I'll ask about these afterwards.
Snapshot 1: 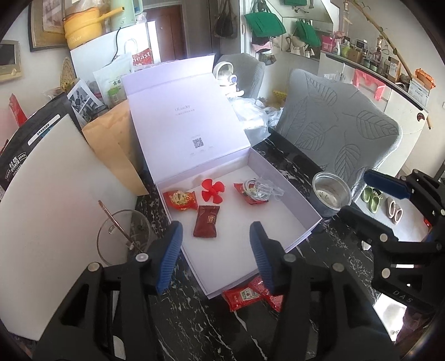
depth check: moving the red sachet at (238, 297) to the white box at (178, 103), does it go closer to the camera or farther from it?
farther
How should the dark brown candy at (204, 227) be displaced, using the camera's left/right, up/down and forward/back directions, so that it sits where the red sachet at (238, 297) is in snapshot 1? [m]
right by 0.055 m, down by 0.096 m, back by 0.082 m
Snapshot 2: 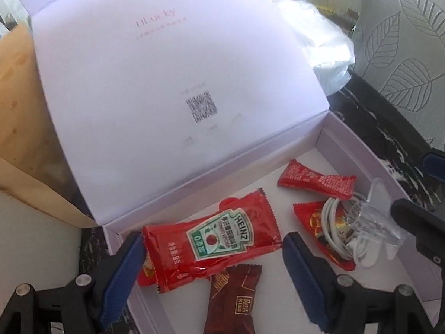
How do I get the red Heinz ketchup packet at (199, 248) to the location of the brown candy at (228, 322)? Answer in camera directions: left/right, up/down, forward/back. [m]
right by 0.018 m, down by 0.079 m, forward by 0.039 m
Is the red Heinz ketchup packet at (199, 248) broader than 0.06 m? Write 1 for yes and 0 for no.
0
